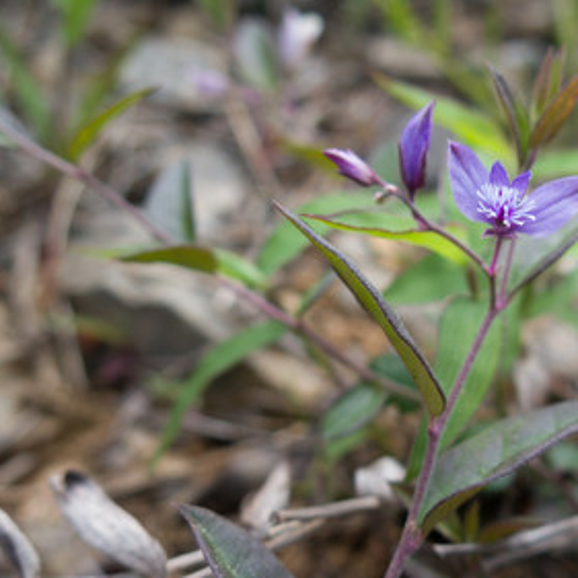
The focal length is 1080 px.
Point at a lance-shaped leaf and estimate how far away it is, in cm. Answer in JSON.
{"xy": [379, 315], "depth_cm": 13.1}
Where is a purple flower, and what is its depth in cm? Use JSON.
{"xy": [511, 196], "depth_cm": 13.4}
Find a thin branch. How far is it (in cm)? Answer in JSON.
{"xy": [165, 239], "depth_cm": 17.2}
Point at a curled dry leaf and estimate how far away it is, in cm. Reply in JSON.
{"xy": [5, 533], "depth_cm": 15.4}
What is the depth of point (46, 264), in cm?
25.8
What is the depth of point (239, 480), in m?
0.211
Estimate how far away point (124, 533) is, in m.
0.156
